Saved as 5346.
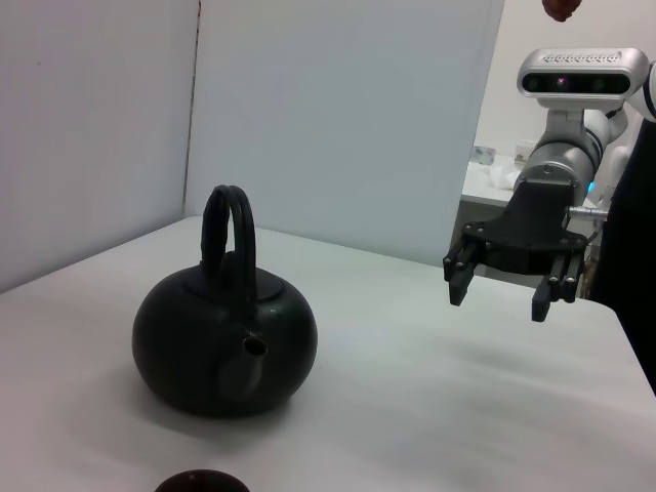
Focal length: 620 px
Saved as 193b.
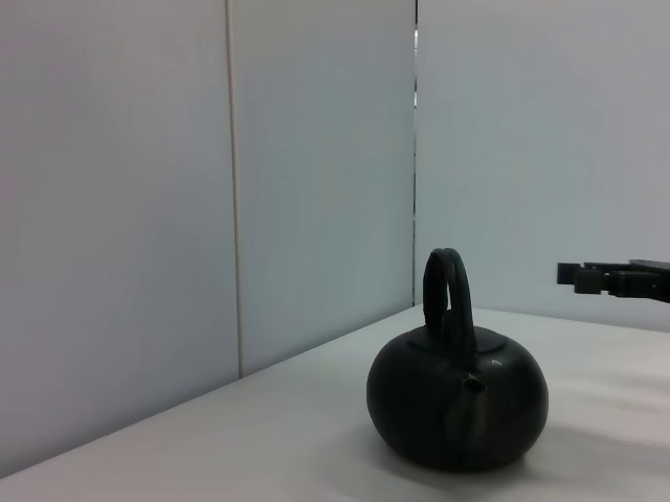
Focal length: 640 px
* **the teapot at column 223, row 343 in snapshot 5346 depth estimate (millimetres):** 408
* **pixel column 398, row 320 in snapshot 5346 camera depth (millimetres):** 665
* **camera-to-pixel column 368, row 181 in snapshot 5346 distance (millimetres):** 883
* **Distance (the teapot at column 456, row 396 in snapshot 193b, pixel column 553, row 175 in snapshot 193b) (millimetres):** 529
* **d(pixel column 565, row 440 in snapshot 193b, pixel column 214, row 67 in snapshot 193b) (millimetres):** 455
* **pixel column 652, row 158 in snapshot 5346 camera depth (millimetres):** 1210
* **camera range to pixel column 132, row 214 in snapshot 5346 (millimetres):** 807
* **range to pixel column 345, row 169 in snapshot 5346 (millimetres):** 885
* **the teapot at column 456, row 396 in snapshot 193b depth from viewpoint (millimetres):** 438
